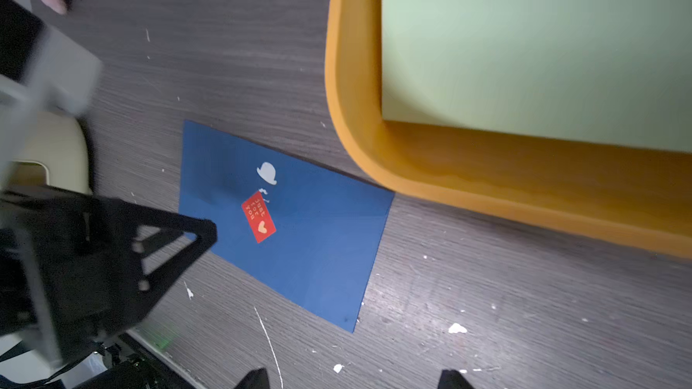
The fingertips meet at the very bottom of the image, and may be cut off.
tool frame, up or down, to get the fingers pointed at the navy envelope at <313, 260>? Down
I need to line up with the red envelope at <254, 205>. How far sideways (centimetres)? Left by 9.9 centimeters
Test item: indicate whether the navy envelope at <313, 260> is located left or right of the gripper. Left
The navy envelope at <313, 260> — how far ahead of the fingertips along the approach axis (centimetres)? ~12.3 centimeters
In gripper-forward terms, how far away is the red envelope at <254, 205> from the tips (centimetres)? ~15.8 centimeters
